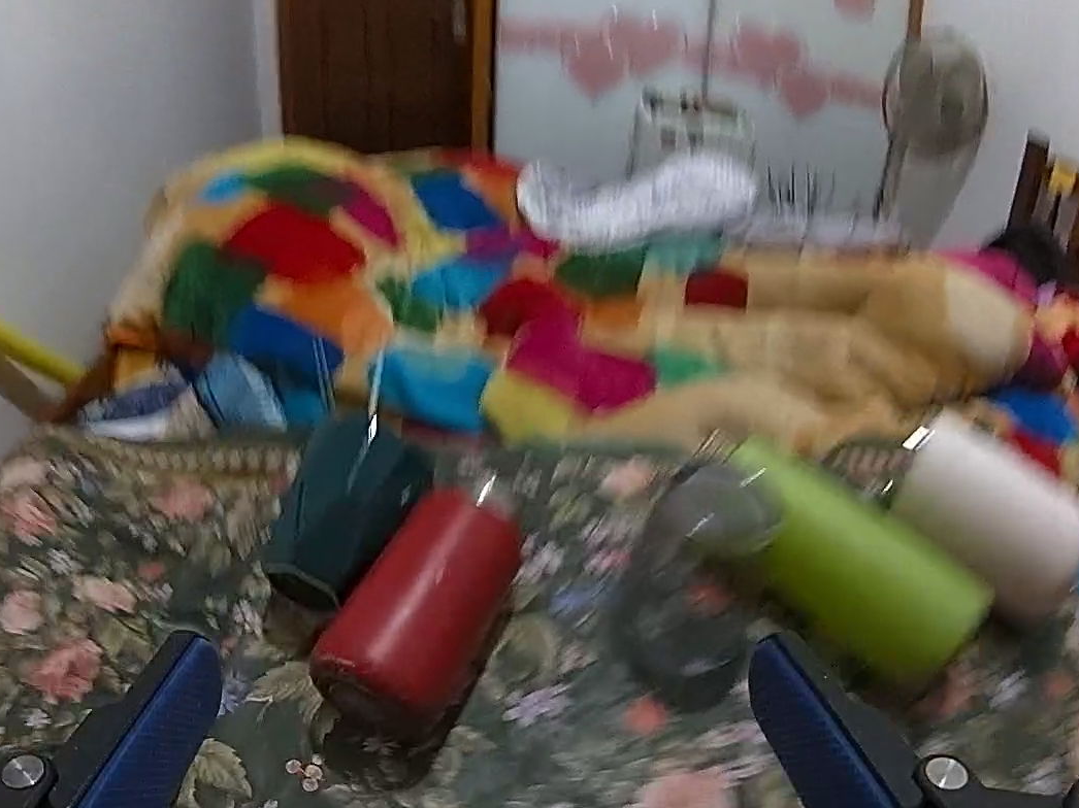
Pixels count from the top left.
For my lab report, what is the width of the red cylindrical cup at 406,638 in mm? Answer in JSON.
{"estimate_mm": 59}
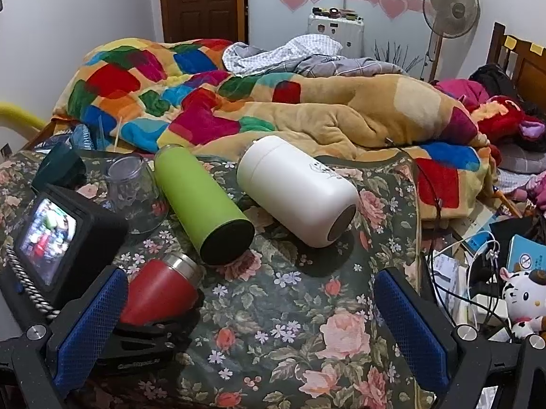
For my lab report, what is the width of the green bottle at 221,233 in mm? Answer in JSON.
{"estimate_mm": 60}
